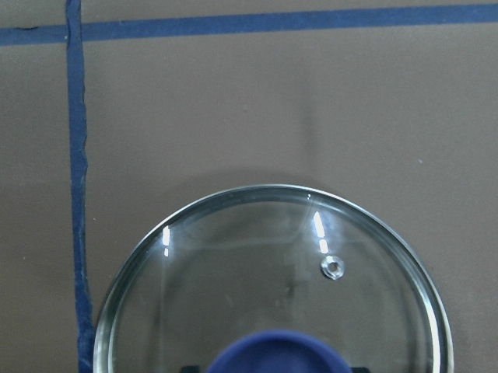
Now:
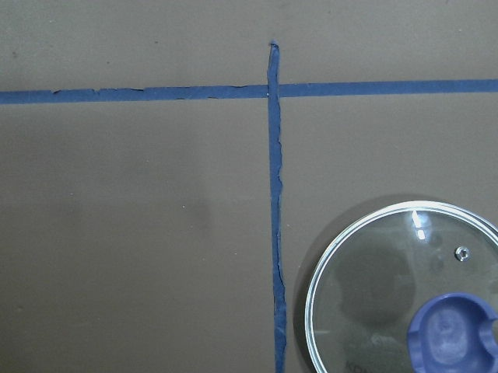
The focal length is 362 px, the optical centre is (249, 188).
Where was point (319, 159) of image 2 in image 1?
[137, 127]
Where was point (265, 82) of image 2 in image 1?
[63, 22]
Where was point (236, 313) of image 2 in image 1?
[26, 339]
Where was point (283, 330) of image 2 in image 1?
[90, 363]
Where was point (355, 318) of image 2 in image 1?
[186, 349]
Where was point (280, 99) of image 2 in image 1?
[83, 43]
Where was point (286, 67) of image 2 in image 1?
[91, 0]
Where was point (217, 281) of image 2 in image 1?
[1, 295]
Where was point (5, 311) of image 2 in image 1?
out of view
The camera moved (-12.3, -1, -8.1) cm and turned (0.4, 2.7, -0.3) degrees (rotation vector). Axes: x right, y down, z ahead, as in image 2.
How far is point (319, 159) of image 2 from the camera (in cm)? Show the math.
Same point in image 1: (137, 127)
Lens distortion: small
Corrected for the turn = (137, 127) rotated by (-0.4, -2.7, 0.3) degrees = (118, 128)
Parallax in x = 118 - 319 = -201 px
Pixels from centre = 118 - 249 = -131 px
Depth = (focal length * move right - pixels from centre * move ahead) / parallax = (362 * (-12.3) - (-131) * (-8.1)) / (-201) = (-4452.6 - 1061.1) / (-201) = -5513.7 / (-201) = 27.4 cm
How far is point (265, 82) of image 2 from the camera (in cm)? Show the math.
Same point in image 1: (63, 22)
Lens distortion: small
Corrected for the turn = (63, 22) rotated by (-0.4, -2.7, 0.3) degrees = (42, 20)
Parallax in x = 42 - 265 = -223 px
Pixels from centre = 42 - 249 = -207 px
Depth = (focal length * move right - pixels from centre * move ahead) / parallax = (362 * (-12.3) - (-207) * (-8.1)) / (-223) = (-4452.6 - 1676.7) / (-223) = -6129.3 / (-223) = 27.5 cm
